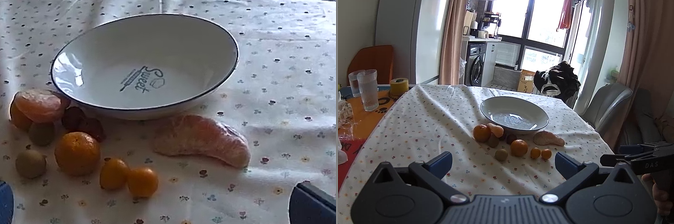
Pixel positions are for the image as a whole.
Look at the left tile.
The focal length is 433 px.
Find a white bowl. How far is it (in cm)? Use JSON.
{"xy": [145, 69], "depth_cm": 51.6}
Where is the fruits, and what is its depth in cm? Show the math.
Location: (79, 153)
Opposite edges: (54, 154), (101, 154)
Size in the image = 101 − 54 = 47 px
Real size ≈ 4.1 cm
Distance = focal length × real size / size in the image = 433 × 4.1 / 47 = 37.8 cm
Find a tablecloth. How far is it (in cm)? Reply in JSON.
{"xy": [310, 69], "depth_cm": 48.0}
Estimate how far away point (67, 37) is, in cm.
62.5
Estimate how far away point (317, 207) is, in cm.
10.9
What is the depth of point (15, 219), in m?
0.340
